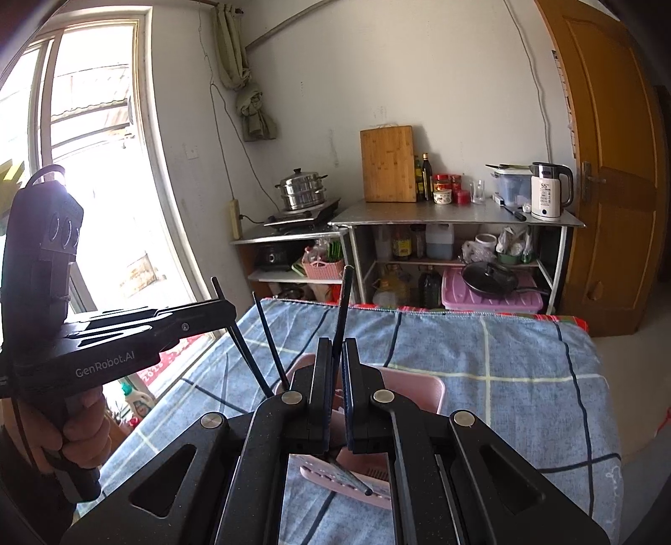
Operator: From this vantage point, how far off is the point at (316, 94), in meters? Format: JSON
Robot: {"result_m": 1.3}
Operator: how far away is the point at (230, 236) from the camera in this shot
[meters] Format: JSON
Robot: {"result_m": 1.4}
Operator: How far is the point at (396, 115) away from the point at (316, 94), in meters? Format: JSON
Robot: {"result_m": 0.5}
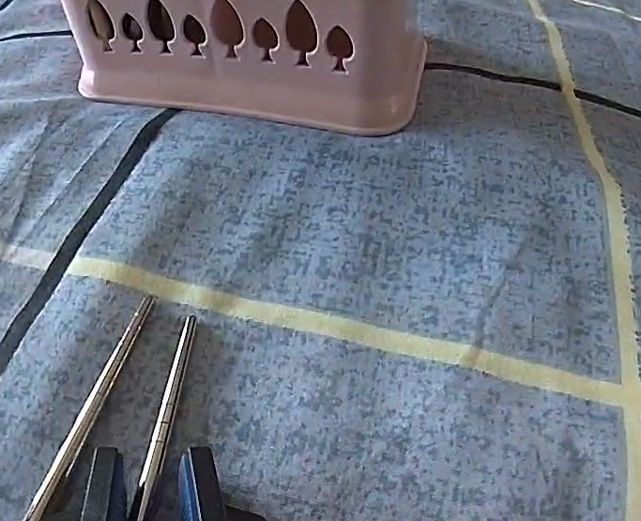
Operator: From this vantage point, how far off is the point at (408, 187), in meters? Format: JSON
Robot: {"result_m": 0.2}
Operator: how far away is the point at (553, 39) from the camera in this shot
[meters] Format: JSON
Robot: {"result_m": 0.3}
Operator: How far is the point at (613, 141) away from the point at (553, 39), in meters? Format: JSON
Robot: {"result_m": 0.1}
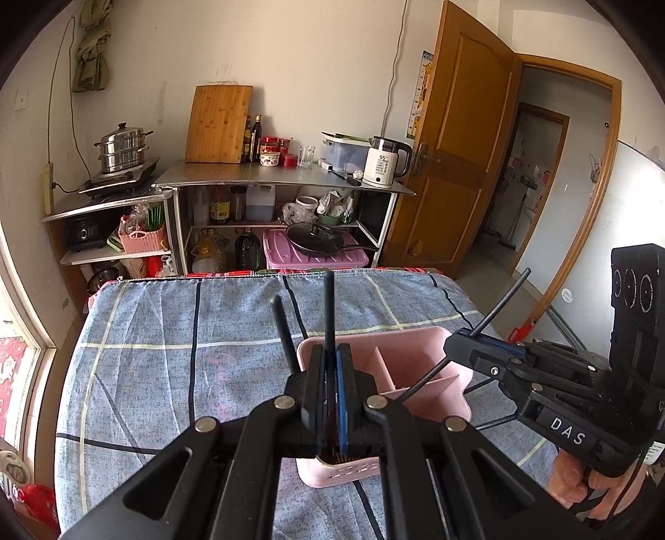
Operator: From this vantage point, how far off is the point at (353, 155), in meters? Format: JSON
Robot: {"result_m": 1.2}
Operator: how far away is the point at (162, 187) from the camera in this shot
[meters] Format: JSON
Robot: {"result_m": 0.8}
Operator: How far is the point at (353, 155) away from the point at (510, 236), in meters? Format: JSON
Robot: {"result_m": 3.3}
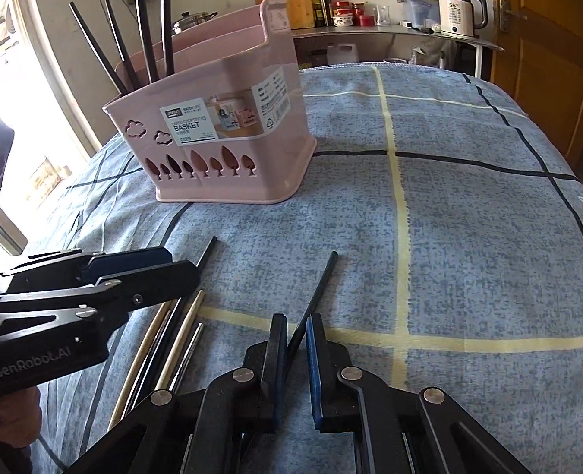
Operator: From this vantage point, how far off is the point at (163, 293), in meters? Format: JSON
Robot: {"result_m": 0.1}
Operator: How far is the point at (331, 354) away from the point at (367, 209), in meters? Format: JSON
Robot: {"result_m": 0.1}
